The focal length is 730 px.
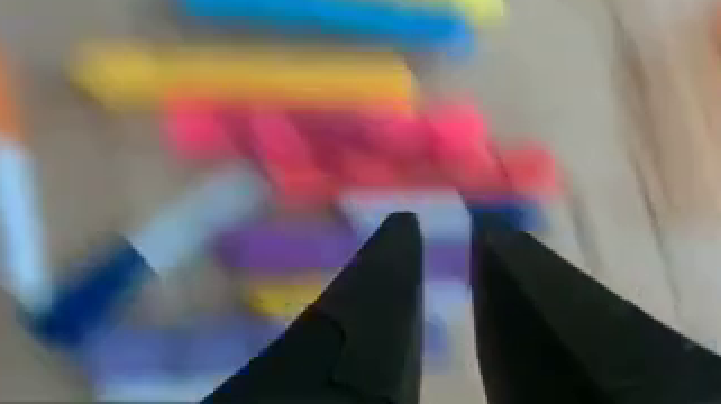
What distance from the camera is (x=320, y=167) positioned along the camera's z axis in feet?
0.856

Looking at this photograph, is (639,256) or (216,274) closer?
(216,274)

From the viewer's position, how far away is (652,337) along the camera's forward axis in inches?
2.72

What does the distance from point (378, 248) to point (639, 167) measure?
276 mm

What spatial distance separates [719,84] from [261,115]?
0.250 metres

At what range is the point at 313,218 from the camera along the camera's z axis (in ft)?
0.889

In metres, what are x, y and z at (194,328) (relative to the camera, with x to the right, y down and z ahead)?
(-0.055, 0.041, 0.250)

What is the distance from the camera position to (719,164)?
0.358 metres

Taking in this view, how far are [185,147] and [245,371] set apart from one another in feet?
0.636

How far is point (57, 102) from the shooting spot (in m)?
0.245

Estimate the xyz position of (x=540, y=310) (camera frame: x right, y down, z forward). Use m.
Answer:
(0.019, 0.011, 0.076)

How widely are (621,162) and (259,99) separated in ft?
0.573

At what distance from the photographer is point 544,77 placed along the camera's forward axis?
32.5 centimetres

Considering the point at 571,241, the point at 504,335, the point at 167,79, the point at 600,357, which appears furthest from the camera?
the point at 571,241

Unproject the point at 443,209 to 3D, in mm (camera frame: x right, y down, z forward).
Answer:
(32, 3, 283)

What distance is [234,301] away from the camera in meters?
0.256

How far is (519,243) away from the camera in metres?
0.095

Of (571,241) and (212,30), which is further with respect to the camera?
(571,241)

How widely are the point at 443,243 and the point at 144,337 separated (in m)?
0.111

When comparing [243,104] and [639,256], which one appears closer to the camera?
[243,104]

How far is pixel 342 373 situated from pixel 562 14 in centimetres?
30.7

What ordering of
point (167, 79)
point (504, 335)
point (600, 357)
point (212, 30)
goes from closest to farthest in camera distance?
point (600, 357) < point (504, 335) < point (167, 79) < point (212, 30)

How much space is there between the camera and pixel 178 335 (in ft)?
0.809
